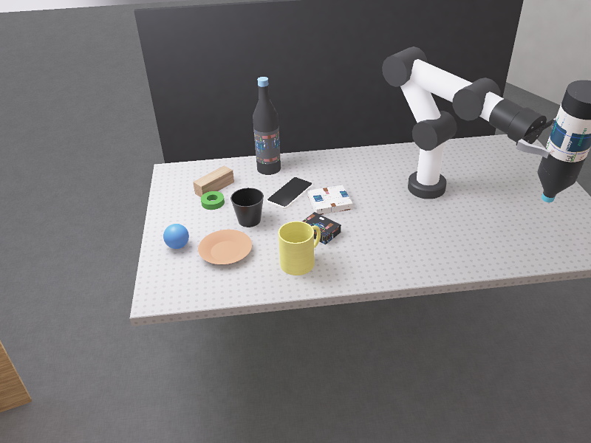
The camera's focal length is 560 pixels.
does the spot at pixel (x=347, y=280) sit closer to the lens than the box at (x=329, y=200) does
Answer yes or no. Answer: Yes
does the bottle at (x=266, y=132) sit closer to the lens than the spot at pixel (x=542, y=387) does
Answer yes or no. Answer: Yes
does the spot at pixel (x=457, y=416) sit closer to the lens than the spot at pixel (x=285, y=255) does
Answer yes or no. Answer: No
